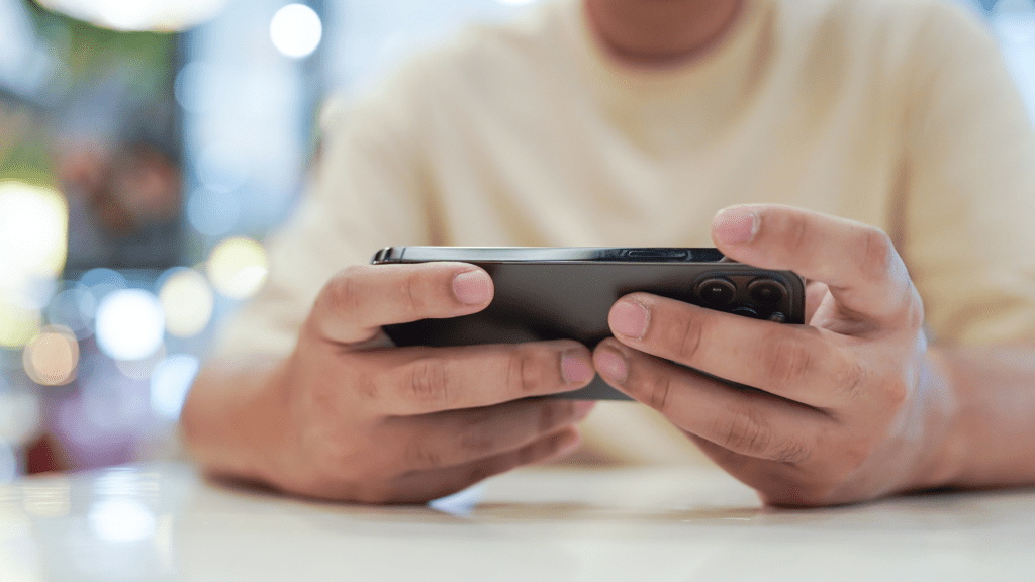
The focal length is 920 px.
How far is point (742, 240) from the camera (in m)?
0.290
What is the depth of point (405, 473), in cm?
39.1
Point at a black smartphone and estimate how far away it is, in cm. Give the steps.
Position in the image: (593, 293)
Opposite edges: (385, 327), (805, 284)
Apparent size = √((805 - 385)² + (327 - 284)²) = 422 px
Physical size ≈ 15.3 cm
Depth = focal length × physical size / apparent size = 920 × 15.3 / 422 = 33.4 cm
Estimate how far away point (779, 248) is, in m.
0.292
